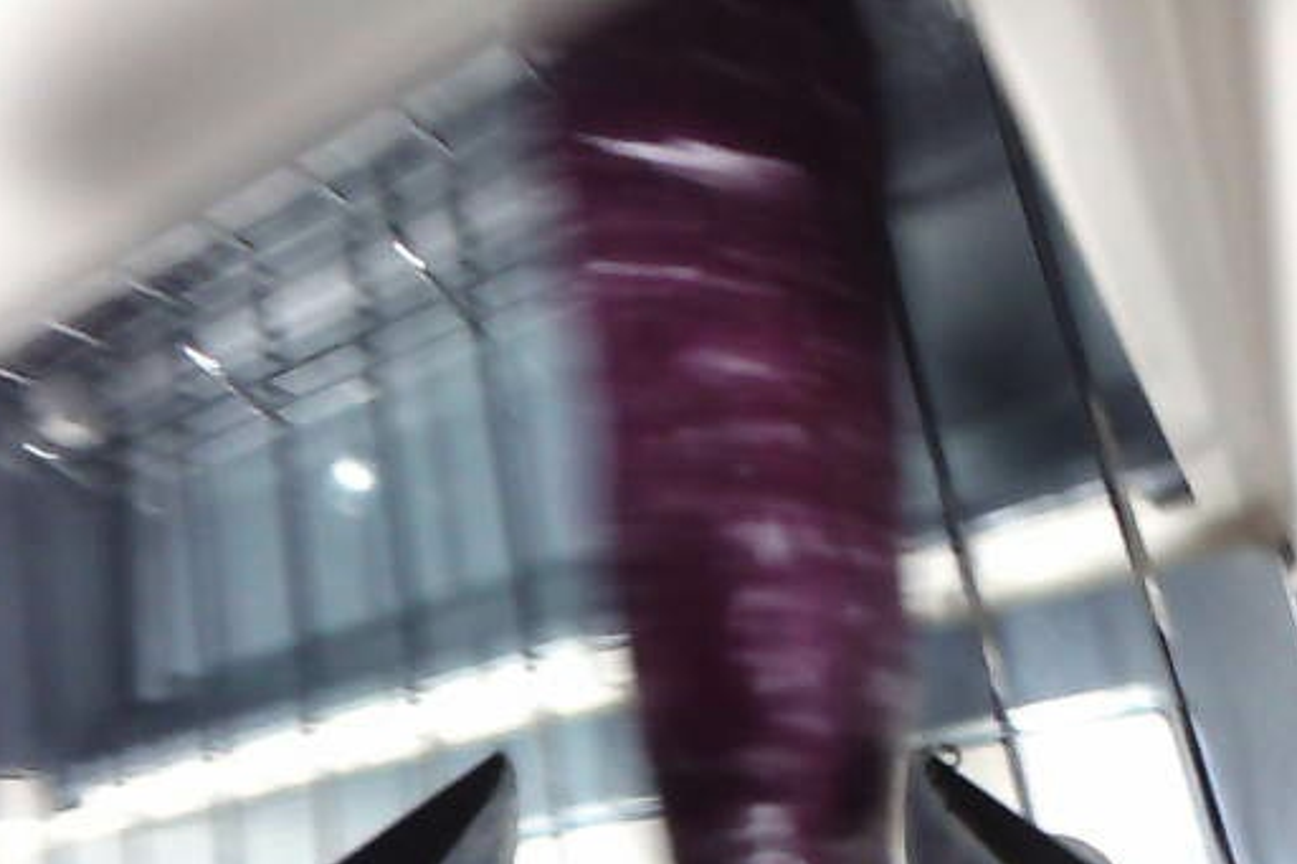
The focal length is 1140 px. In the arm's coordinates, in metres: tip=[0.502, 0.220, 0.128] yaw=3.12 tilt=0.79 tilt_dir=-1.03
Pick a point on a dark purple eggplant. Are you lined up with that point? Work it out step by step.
Dark purple eggplant: pixel (735, 594)
Going straight down, the gripper lands at: (718, 782)
Gap right in the picture: about 0.010 m
Gap up in the picture: about 0.018 m
Picture right, in the arm's axes = (cos(yaw), sin(yaw)) = (cos(3.12), sin(3.12)) = (-1.000, 0.022)
Picture up, in the arm's axes = (-sin(yaw), cos(yaw)) = (-0.022, -1.000)
Move = gap right * picture right + gap up * picture up = 0.010 * (-1.000, 0.022) + 0.018 * (-0.022, -1.000) = (-0.010, -0.018) m
Goal = tip + move = (0.502, 0.220) + (-0.010, -0.018) = (0.492, 0.202) m
Distance to move = sqrt((-0.010)^2 + (-0.018)^2) = 0.021 m
Lined up (within 0.02 m)? 0.021 >= 0.02, so no
